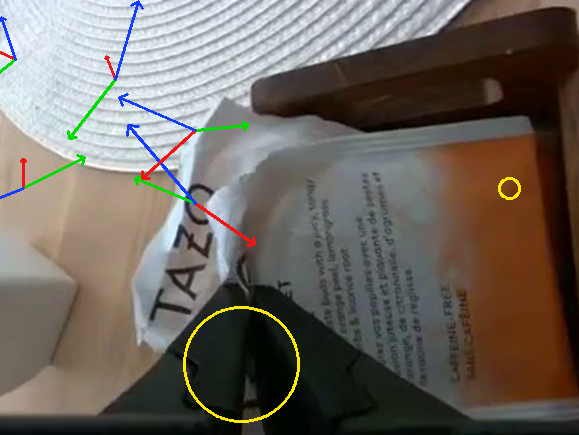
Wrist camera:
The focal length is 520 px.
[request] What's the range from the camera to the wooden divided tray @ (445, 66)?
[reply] 0.114 meters
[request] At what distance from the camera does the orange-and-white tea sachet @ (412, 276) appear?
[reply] 0.112 meters
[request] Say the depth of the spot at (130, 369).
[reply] 0.224 meters
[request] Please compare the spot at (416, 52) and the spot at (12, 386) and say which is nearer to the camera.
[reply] the spot at (416, 52)
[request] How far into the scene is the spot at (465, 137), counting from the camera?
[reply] 0.117 meters
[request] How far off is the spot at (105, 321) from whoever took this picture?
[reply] 0.232 meters
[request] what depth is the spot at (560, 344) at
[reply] 0.113 meters
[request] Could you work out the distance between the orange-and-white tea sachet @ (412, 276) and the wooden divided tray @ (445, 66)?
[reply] 0.044 meters
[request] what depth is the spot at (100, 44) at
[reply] 0.244 meters
